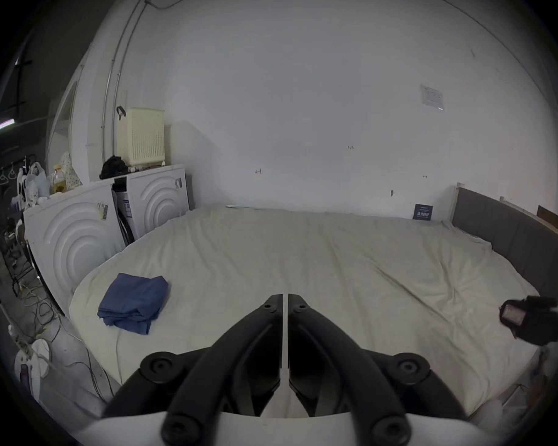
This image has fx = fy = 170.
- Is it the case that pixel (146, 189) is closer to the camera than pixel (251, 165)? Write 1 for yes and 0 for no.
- 1
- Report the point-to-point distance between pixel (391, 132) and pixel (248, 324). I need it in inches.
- 52.4 in
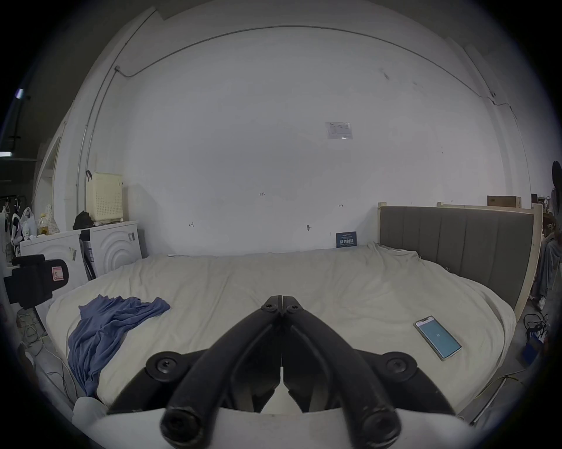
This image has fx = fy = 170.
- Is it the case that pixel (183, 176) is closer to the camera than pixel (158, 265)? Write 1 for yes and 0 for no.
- 0
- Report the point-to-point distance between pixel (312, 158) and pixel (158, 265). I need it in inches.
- 55.3 in
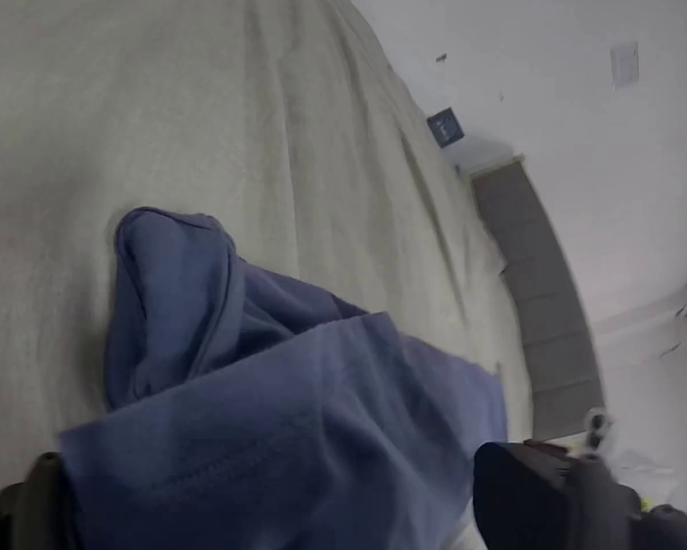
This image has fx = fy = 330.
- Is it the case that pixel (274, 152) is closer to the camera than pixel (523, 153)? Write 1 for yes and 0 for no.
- 1
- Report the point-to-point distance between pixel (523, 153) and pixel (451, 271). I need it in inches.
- 49.5 in
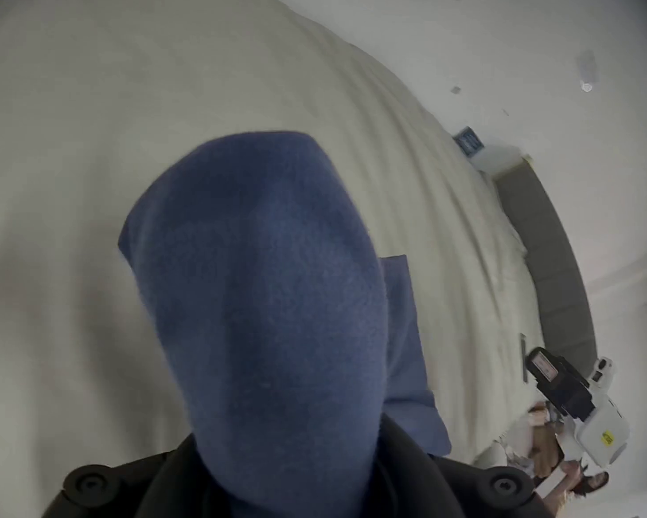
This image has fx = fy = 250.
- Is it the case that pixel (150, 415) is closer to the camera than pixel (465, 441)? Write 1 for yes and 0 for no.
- 1
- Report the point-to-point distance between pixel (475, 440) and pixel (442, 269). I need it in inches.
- 10.9 in
